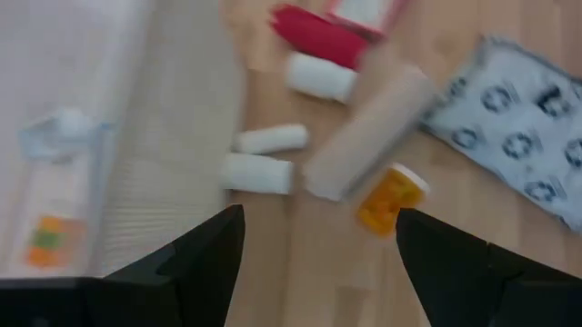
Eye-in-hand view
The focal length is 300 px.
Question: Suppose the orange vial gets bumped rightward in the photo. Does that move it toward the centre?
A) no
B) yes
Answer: A)

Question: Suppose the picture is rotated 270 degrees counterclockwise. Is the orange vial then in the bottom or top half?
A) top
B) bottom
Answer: B)

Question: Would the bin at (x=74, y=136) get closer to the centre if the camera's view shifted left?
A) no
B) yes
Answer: B)

